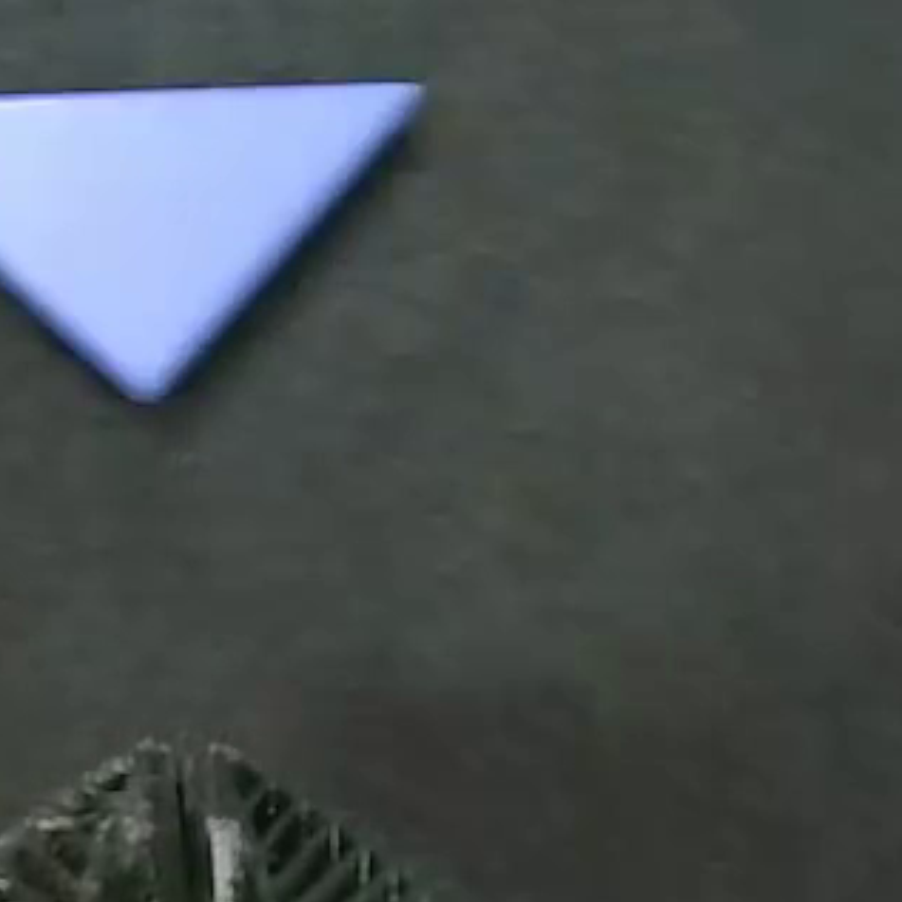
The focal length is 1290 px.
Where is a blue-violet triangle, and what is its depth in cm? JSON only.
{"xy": [138, 192], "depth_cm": 14.8}
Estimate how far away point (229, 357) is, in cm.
15.8
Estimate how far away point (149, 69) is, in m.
0.156
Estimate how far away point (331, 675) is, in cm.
15.9
